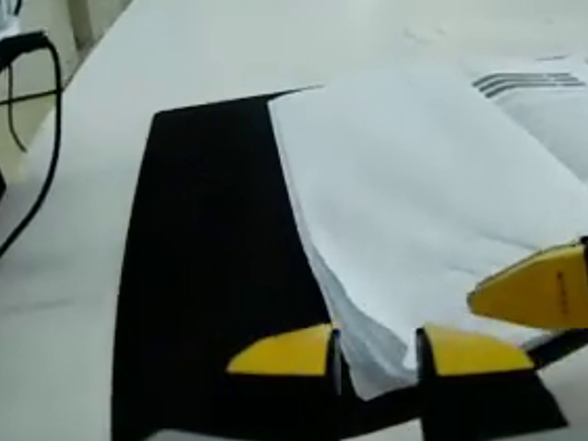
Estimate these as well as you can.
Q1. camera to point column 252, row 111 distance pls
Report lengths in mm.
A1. 387

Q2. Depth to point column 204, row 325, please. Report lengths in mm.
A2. 223

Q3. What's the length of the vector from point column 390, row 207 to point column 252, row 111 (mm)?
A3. 178

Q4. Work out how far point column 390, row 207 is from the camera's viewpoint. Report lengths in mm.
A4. 268

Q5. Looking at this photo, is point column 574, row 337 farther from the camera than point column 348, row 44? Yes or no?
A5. No.

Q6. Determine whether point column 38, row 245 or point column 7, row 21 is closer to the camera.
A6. point column 7, row 21

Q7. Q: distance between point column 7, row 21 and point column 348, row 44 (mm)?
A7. 387

